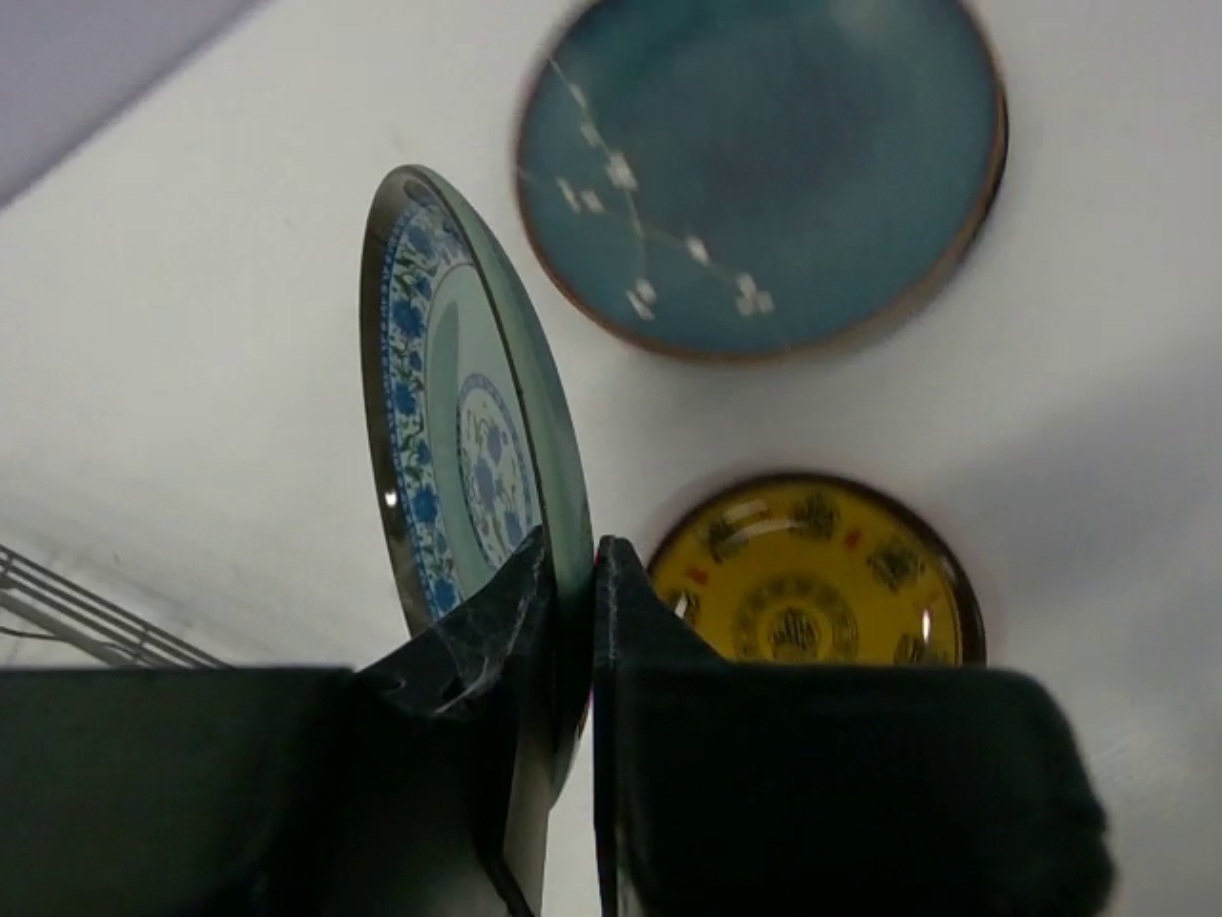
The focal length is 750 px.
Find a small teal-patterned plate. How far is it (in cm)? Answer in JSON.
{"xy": [753, 180], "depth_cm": 35.0}
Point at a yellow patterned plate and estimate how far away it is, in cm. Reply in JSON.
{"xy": [791, 568], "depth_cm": 34.0}
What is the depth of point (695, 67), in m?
0.362
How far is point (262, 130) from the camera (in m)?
0.460
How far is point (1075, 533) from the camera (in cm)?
32.1
